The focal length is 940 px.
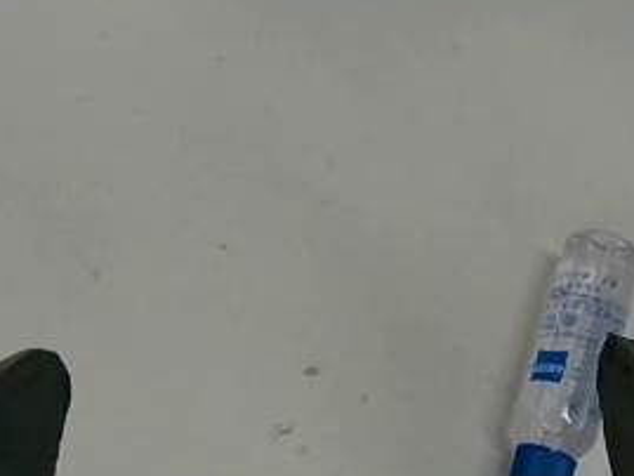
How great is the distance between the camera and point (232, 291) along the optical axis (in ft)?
1.323

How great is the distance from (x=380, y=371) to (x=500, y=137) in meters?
0.124

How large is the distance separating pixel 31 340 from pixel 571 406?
0.737 ft

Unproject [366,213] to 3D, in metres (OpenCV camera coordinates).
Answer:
(0.022, -0.011, 0.413)

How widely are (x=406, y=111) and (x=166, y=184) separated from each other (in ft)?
0.381

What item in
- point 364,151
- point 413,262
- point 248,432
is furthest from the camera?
point 364,151

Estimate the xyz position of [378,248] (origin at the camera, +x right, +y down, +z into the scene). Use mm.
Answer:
(27, 5, 405)

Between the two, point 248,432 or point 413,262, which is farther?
point 413,262

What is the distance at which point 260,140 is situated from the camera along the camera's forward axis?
0.437 m

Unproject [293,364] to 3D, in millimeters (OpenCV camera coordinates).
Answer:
(-9, 52, 385)

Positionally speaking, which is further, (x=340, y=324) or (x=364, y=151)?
(x=364, y=151)

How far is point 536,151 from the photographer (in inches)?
16.48

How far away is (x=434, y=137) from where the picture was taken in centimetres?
42.7

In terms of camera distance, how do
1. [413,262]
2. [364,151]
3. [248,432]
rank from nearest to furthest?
[248,432], [413,262], [364,151]

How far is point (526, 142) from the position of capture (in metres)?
0.422

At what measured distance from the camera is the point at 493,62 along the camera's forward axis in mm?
443

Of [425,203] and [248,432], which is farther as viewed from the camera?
[425,203]

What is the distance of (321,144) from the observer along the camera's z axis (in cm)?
43.2

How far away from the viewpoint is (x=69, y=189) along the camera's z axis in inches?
17.11

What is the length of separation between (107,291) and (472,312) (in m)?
0.158

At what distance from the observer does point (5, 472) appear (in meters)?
0.127

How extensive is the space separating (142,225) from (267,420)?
10.9cm

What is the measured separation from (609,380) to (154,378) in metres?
0.272
